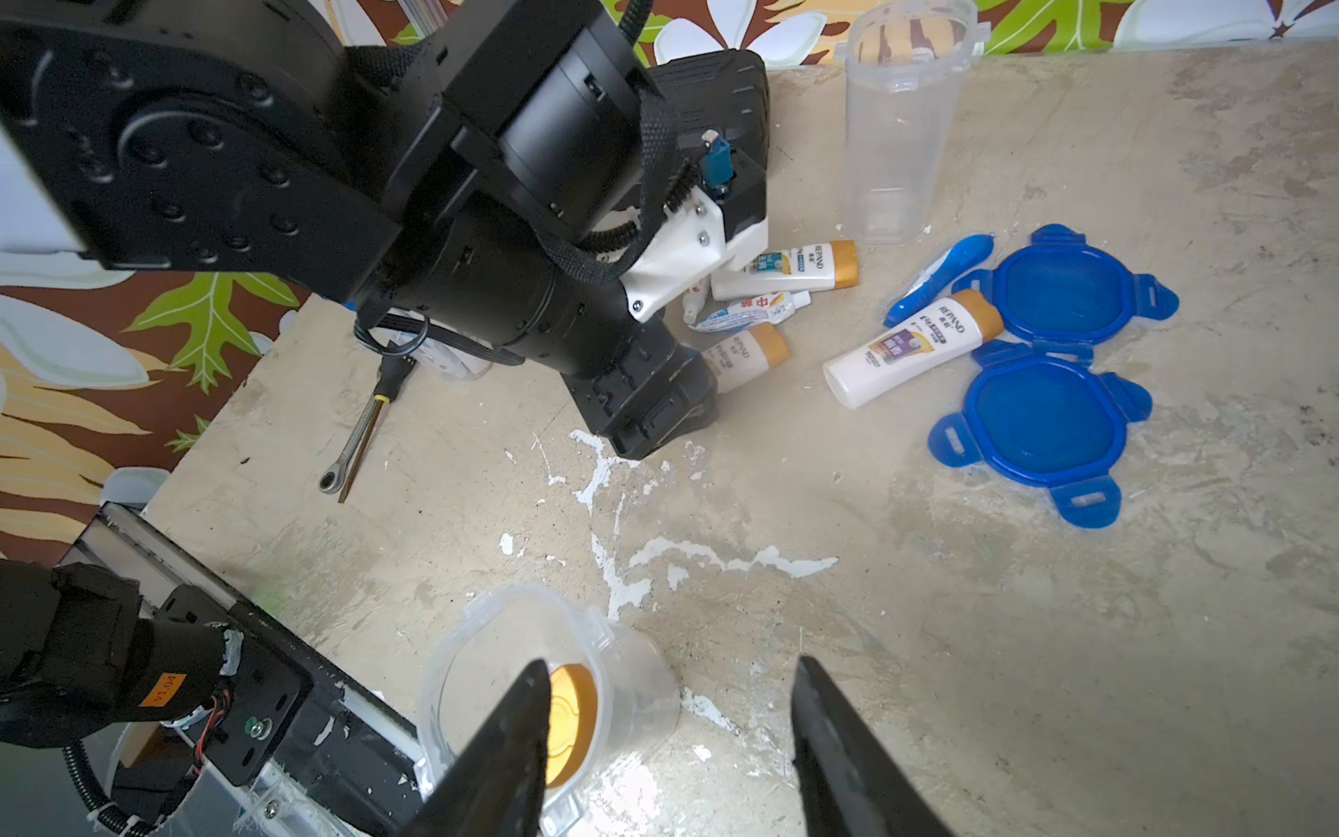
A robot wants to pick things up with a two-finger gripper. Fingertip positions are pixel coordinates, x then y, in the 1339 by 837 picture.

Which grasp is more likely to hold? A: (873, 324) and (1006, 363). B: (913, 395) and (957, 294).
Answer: A

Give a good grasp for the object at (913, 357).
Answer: [[887, 324], [938, 383]]

